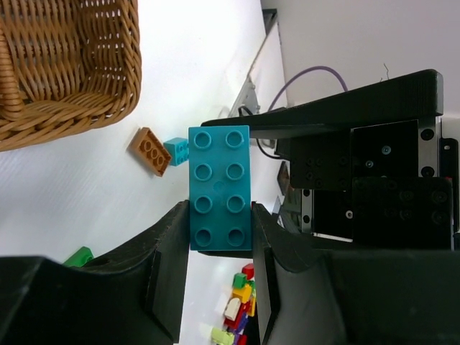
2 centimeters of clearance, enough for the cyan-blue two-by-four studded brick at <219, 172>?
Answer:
No.
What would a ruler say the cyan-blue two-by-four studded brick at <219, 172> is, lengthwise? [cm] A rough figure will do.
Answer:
6
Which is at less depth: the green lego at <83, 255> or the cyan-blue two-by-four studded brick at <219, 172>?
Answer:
cyan-blue two-by-four studded brick
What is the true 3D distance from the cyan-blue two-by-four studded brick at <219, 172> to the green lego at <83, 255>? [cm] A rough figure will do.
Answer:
21
